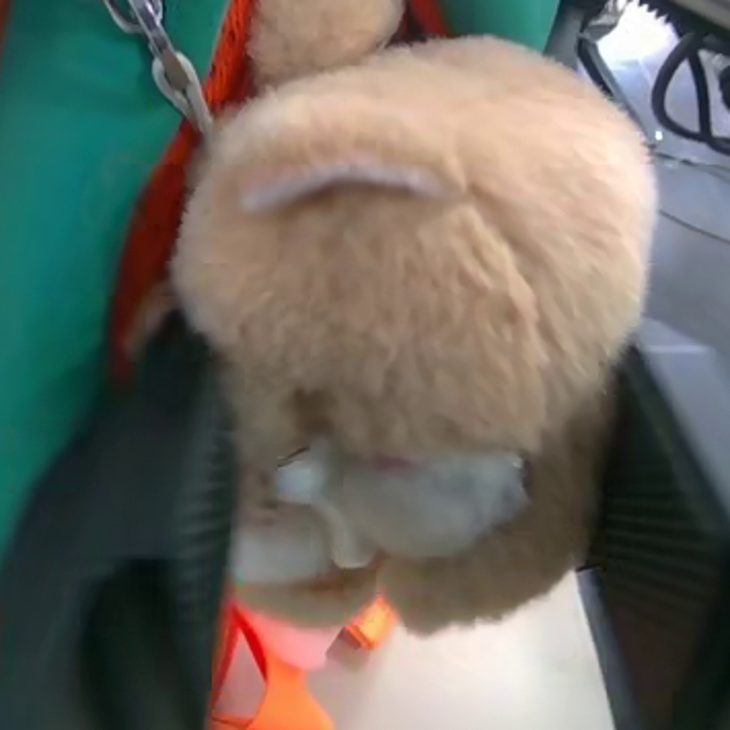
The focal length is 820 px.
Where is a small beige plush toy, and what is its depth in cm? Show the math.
Pixel: (414, 251)
Edge pixels: (180, 241), (623, 345)
Size in the image = sqrt((623 - 180)**2 + (345 - 241)**2) = 455 px
Physical size ~ 4.2 cm
Depth = focal length * physical size / size in the image = 820 * 4.2 / 455 = 7.6 cm
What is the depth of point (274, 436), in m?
0.080
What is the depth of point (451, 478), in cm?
7.9
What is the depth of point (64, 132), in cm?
7.5
